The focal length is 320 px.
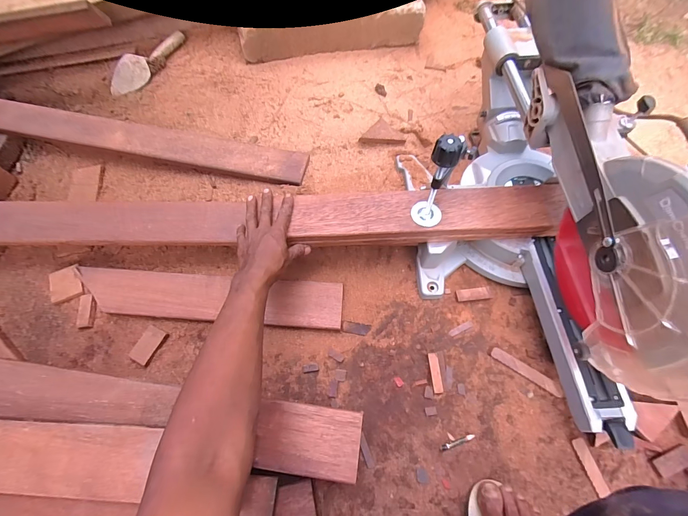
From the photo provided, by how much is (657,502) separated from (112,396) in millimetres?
617

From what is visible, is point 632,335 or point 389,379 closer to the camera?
point 632,335

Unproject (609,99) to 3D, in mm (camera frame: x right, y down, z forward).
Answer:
(347, -207, 416)

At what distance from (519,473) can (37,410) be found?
0.746m

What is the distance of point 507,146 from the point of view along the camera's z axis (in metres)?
0.644

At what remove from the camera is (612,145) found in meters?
0.436

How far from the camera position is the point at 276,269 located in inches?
18.71

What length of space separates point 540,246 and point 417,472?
430mm

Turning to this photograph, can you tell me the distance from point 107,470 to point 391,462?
40.3 cm

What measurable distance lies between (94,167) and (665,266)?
40.51 inches

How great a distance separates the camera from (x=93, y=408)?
1.578ft

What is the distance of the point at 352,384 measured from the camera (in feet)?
1.821

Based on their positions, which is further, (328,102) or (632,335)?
(328,102)

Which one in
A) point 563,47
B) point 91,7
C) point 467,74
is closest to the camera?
point 563,47

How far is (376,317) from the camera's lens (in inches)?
23.41

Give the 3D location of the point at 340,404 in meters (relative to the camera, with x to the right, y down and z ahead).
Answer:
(-0.005, 0.248, 0.540)

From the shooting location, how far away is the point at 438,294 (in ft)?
1.945

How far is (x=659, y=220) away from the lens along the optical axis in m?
0.346

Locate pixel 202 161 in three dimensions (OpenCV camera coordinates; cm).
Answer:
(-31.5, -21.6, 71.0)

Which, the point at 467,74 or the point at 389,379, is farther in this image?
the point at 467,74

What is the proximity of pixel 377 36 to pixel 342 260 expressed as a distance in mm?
676

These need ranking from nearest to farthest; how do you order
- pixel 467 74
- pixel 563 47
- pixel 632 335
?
pixel 632 335, pixel 563 47, pixel 467 74

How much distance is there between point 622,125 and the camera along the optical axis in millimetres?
456
